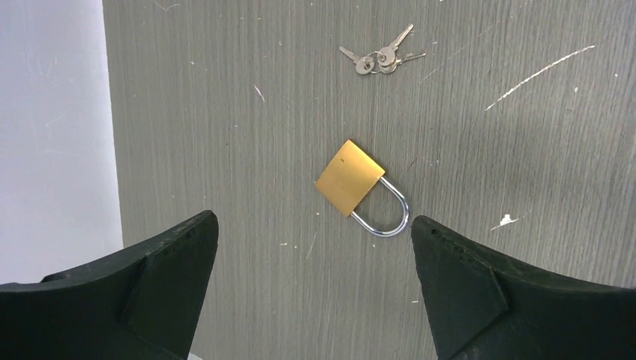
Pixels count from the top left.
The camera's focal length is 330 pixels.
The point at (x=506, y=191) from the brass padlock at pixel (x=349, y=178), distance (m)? 0.14
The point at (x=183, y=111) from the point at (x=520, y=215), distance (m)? 0.43
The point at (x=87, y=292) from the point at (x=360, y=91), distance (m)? 0.30
